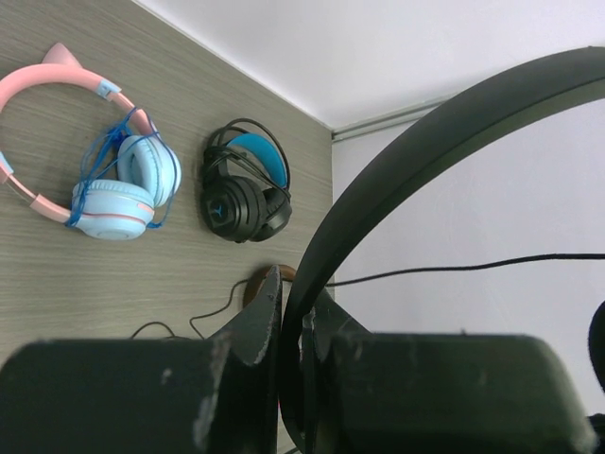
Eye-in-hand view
[request] Guess how far point (161, 153) is from the lens. Answer in meters. Reply in plain English.
[reply] Around 0.451 metres.
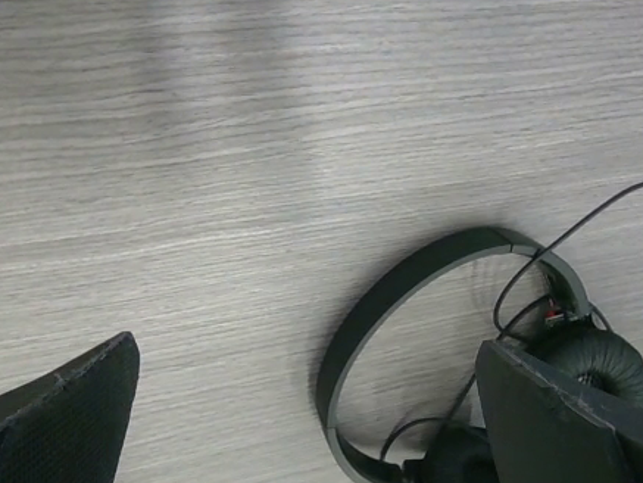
[request] Guess how far point (359, 443) is from the lens. Answer in meters. Reply in plain English.
[reply] Around 0.326 metres.
